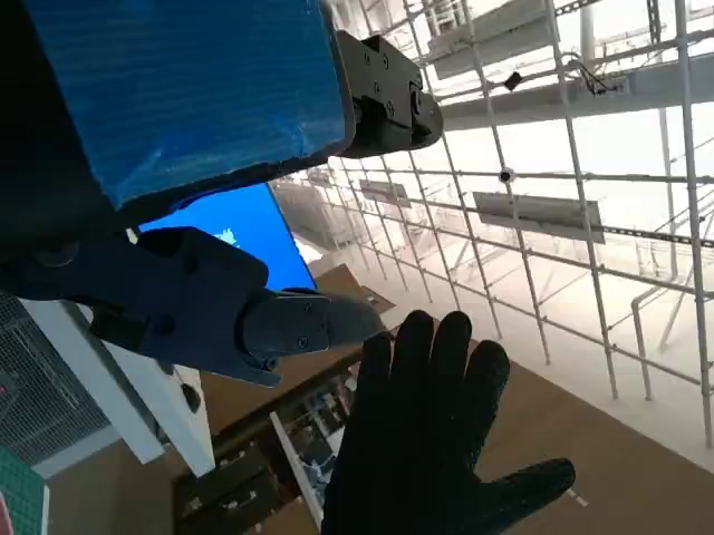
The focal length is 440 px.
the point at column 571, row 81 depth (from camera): 234.5 centimetres
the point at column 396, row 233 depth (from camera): 485.9 centimetres
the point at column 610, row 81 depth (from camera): 214.7 centimetres
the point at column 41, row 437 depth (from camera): 94.9 centimetres
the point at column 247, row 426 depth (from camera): 269.1 centimetres
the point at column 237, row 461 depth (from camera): 262.8 centimetres
